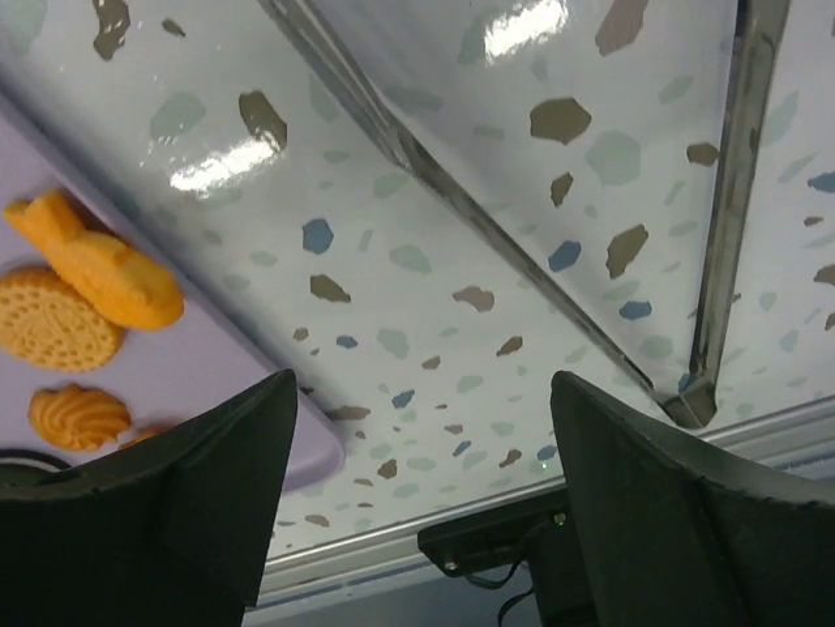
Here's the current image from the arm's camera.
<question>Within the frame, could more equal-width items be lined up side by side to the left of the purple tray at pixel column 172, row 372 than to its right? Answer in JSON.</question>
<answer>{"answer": "no"}</answer>
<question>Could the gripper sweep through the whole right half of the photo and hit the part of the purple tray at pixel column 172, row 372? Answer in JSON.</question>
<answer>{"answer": "no"}</answer>
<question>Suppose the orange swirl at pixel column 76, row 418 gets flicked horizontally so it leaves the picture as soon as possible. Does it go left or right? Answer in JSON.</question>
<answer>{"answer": "left"}</answer>
